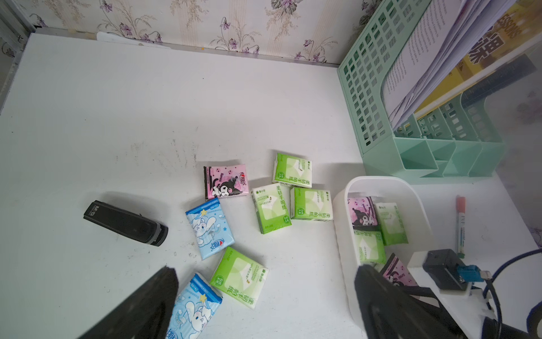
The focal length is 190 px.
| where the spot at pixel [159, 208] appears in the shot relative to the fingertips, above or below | Above. |
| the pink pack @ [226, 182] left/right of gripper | Left. |
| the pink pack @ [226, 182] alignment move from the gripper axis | Left by 7 cm, then down by 8 cm. |
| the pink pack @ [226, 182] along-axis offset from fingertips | 22 cm. |
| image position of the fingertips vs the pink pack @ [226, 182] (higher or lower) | Lower. |
